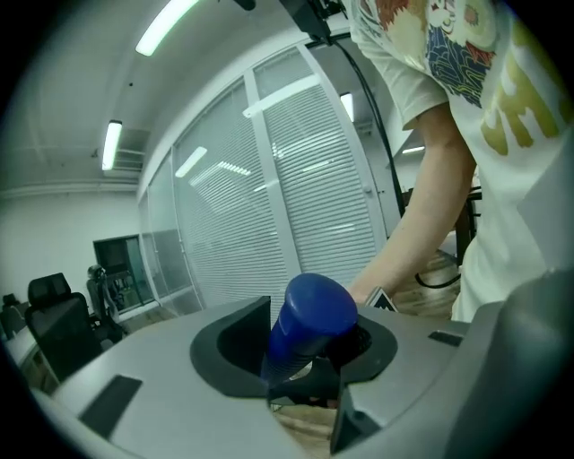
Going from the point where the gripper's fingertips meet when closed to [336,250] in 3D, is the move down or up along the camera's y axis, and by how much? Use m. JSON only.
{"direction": "down", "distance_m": 0.054}

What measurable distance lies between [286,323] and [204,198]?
49.16 inches

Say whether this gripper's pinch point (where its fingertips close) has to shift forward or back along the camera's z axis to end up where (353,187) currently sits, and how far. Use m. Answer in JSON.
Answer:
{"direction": "forward", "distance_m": 0.501}

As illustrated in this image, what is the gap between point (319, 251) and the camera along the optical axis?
2.340 ft

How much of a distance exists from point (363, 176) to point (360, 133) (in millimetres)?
4125

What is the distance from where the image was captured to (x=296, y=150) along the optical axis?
2.265 ft

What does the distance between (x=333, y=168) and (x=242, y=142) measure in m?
0.65

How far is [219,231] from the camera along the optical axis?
0.99 m

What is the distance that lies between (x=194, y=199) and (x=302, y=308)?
141.6 cm

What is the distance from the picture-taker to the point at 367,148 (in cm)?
328.5

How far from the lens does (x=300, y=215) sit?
732 mm

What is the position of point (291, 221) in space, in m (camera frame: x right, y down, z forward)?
(-0.001, -0.044, 0.757)

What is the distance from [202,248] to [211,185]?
584 millimetres

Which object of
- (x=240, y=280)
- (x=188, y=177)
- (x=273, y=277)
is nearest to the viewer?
(x=273, y=277)

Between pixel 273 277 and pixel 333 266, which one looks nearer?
pixel 333 266

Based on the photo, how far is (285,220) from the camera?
0.76m

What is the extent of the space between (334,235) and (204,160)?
47.78 inches

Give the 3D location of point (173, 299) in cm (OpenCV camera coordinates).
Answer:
(-199.6, 119.2, 173.0)

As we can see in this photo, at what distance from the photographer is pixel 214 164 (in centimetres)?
94.5

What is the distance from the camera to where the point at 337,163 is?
2.042 ft

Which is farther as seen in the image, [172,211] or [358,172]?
[172,211]

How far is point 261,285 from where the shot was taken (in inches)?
34.94

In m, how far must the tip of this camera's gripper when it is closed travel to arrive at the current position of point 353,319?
0.05

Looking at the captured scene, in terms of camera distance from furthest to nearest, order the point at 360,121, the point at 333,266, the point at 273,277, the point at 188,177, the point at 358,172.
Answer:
the point at 360,121 → the point at 188,177 → the point at 273,277 → the point at 333,266 → the point at 358,172

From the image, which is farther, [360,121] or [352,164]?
[360,121]

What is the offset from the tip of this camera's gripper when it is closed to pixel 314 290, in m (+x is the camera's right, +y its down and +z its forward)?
(0.005, -0.019, -0.038)

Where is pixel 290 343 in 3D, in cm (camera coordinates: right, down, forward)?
(-0.1, 6.9, 6.8)
